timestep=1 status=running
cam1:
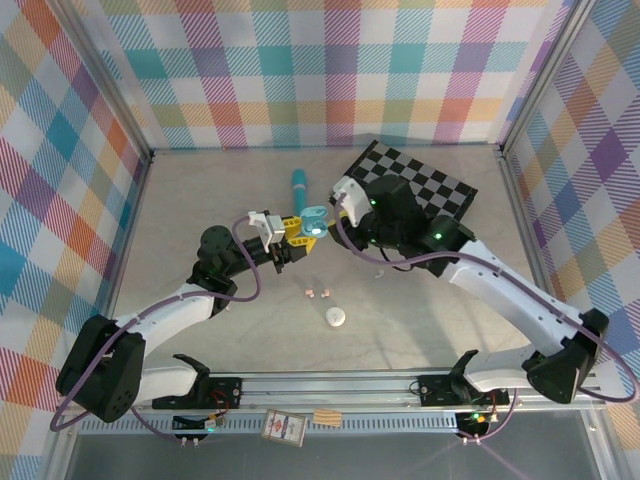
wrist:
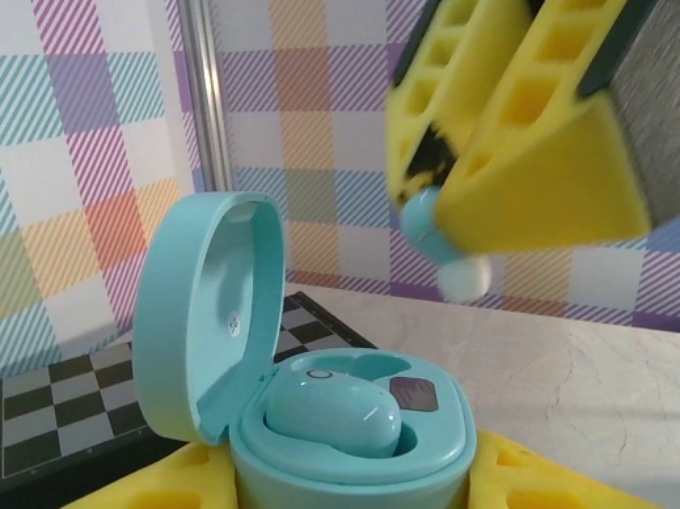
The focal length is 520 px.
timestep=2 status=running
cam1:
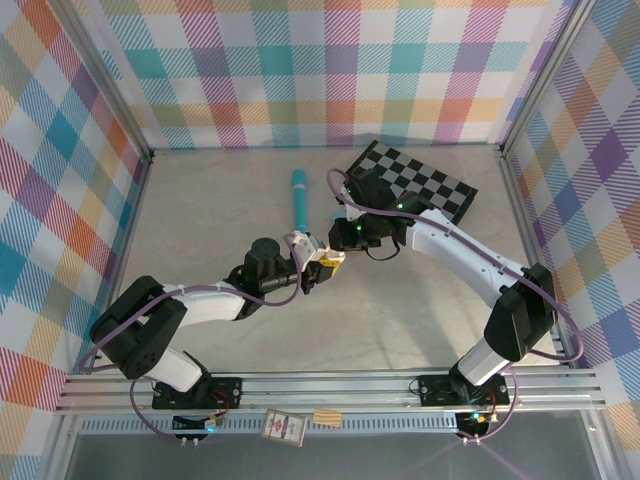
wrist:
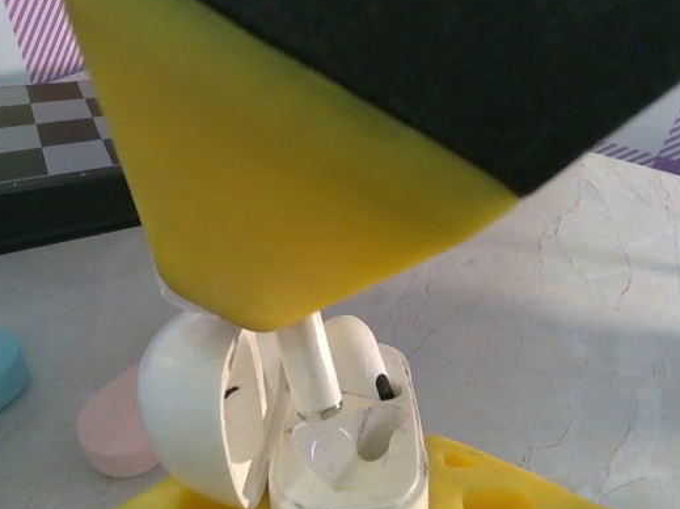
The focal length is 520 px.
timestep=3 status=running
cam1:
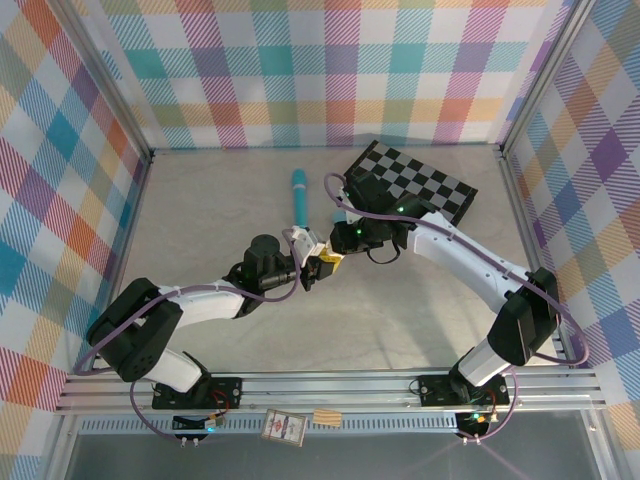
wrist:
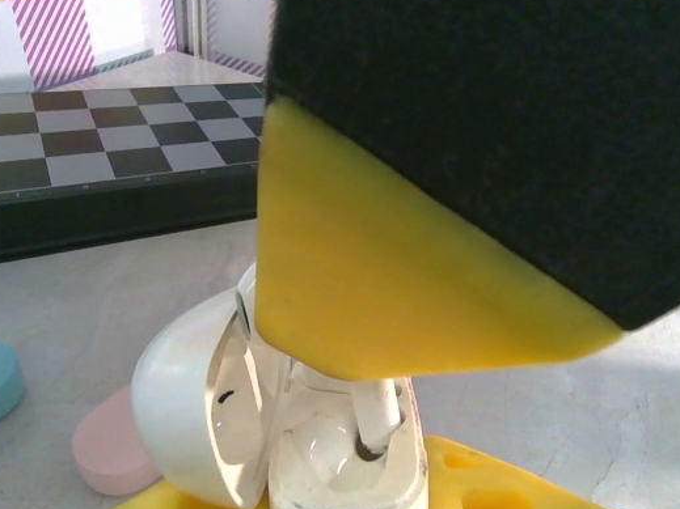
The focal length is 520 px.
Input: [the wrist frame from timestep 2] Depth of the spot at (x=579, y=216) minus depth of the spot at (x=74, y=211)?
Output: The spot at (x=579, y=216) sits 9.1 centimeters further back.
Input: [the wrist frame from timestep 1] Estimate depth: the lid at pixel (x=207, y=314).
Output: Somewhere near 8.9 centimeters.
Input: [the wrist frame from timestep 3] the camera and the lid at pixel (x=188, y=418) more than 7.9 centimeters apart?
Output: no
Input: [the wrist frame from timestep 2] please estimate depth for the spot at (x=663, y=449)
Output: Somewhere near 26.0 centimeters.
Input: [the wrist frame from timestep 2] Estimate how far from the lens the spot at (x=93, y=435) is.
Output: It's about 21.5 centimeters away.
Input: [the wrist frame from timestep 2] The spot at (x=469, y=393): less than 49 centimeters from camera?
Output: yes
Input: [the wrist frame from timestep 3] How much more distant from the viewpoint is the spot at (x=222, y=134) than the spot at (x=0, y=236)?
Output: Roughly 10.4 centimeters.
